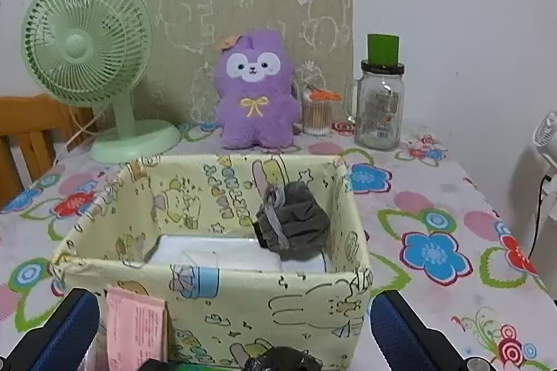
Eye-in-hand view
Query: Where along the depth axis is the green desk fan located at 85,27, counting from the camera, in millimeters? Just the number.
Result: 417
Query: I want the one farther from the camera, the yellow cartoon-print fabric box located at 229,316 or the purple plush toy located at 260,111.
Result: purple plush toy
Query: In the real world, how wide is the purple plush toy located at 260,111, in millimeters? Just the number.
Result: 123
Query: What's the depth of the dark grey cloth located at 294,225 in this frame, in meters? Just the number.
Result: 0.285
